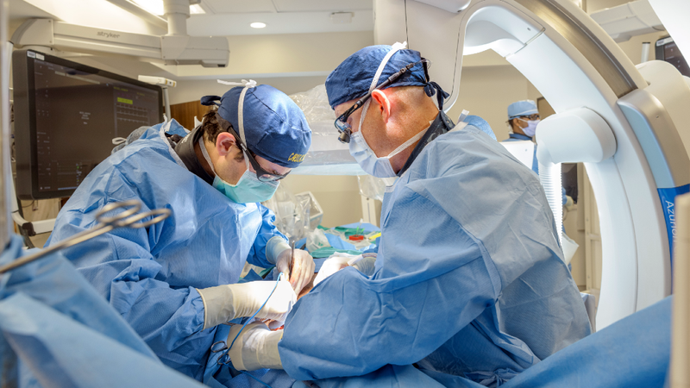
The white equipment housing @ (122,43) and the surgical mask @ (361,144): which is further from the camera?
The white equipment housing

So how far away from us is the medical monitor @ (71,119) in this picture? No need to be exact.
63 inches

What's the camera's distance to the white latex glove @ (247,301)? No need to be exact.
41 inches

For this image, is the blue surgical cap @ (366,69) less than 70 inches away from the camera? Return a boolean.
True

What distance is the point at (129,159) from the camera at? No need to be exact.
39 inches

